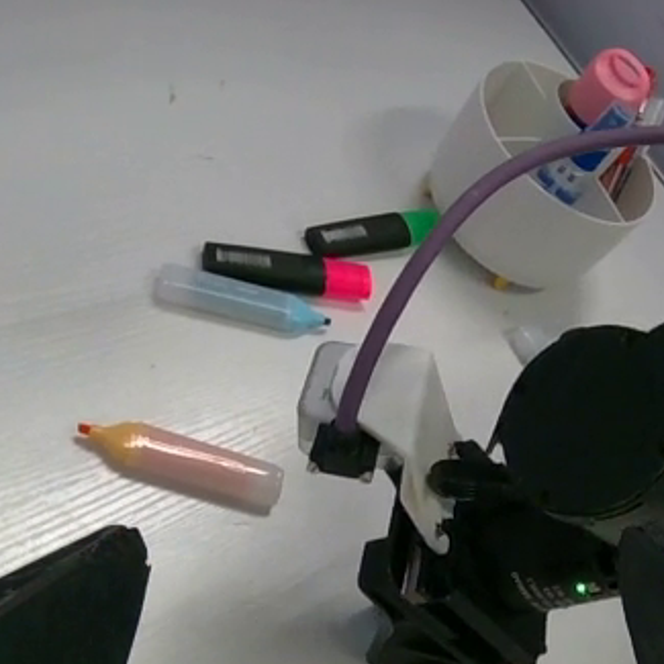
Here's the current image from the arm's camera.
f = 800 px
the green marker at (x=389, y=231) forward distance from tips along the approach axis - 37.3 cm
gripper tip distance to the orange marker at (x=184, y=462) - 26.8 cm
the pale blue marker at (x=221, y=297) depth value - 45.4 cm
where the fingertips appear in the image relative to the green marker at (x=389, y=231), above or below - below
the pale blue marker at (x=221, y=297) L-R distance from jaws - left 10.0 cm
